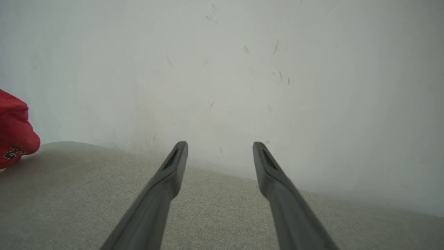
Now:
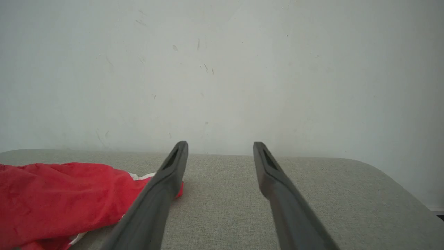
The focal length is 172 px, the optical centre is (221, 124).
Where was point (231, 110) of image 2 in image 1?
[303, 132]
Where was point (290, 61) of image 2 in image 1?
[402, 77]
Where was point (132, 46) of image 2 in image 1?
[196, 46]
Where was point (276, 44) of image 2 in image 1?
[384, 52]
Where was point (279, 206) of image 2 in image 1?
on the gripper
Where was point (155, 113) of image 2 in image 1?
[208, 122]
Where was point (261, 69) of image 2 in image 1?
[357, 84]
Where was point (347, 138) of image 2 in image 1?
out of view
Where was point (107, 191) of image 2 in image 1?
hidden
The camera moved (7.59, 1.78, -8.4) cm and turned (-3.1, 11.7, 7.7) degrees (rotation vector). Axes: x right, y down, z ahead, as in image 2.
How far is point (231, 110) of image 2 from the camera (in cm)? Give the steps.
Same point in image 1: (303, 132)
Lens distortion: small
With the camera's turn undone = (303, 132) rotated by (3.1, -11.7, -7.7) degrees = (263, 114)
Disparity in x = 263 − 231 = 32 px
Pixels from centre = 263 − 221 = 42 px
Depth = (focal length × move right − pixels from centre × move ahead) / disparity = (172 × 7.59 − 42 × (-8.4)) / 32 = (1305.48 − (-352.8)) / 32 = 1658.28 / 32 = 51.8 cm
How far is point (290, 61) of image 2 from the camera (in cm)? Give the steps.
Same point in image 1: (402, 77)
Lens distortion: too large to triangulate
Estimated depth ≈ 44.6 cm
